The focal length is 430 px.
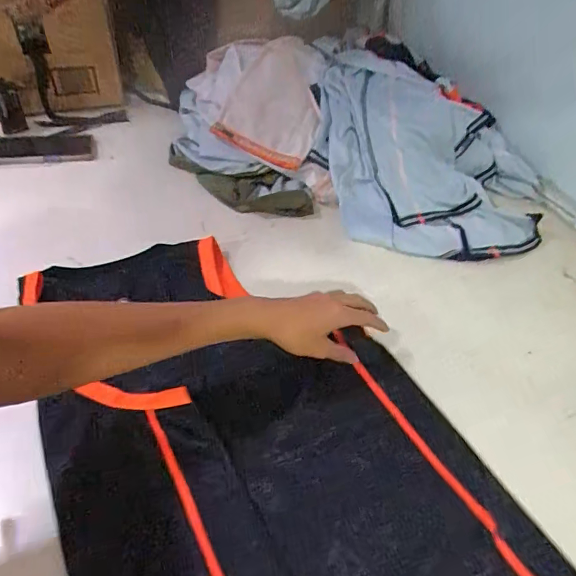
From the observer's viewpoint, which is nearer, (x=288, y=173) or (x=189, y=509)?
(x=189, y=509)

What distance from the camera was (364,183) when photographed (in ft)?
2.372

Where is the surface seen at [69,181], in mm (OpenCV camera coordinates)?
(-383, -186, 758)

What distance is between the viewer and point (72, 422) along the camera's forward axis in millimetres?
425

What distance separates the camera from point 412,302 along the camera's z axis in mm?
589

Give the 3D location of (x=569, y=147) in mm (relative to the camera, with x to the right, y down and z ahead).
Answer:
(684, -343, 1053)

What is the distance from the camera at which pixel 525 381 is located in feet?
1.733

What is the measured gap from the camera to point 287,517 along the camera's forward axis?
39.4 cm

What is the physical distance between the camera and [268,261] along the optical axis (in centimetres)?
64.3

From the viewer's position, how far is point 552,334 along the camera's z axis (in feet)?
1.923

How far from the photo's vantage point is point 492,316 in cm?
59.1

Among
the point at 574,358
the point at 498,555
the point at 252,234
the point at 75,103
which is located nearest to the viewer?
the point at 498,555

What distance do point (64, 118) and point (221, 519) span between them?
0.828 m

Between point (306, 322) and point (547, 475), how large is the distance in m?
0.292

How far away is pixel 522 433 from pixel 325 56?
71.9cm

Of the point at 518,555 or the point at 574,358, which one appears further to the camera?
the point at 574,358

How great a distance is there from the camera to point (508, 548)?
15.09 inches

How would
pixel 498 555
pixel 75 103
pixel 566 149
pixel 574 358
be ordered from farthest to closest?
pixel 566 149 → pixel 75 103 → pixel 574 358 → pixel 498 555

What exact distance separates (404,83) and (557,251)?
38.1 cm

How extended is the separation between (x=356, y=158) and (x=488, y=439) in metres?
0.469

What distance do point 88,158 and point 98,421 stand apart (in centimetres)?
51.9

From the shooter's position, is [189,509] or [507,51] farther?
[507,51]

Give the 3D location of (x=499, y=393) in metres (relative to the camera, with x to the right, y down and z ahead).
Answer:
(0.249, 0.124, 0.509)
